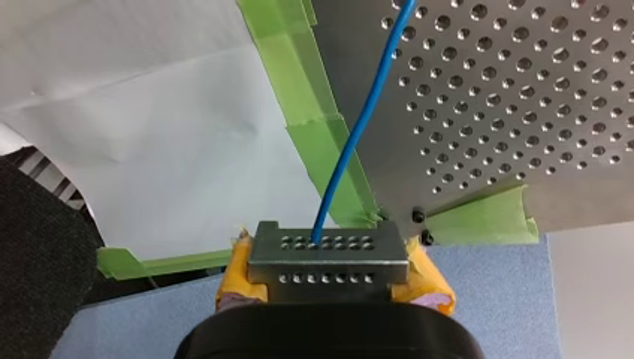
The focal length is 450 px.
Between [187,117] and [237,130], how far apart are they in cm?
4.0

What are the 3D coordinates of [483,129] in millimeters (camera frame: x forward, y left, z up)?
(310, -113, 43)

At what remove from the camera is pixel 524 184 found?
0.339 meters

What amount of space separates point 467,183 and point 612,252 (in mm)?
311

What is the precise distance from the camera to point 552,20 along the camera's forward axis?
0.834 ft

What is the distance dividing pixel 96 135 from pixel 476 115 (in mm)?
312

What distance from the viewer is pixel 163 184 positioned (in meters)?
0.411

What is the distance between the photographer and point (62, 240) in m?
0.451

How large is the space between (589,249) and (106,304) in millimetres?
563

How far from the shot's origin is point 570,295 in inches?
23.39

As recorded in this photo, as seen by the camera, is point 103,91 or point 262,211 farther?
point 262,211

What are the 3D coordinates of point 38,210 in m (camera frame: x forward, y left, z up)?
(0.440, 0.273, -0.017)

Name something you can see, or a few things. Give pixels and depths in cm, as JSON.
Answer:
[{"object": "green tape", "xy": [314, 141], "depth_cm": 34.0}]

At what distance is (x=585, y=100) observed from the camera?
0.935 feet

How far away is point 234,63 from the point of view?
0.304m

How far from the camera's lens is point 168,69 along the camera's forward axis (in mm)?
321

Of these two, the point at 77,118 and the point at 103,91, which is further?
the point at 77,118

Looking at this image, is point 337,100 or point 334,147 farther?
point 334,147
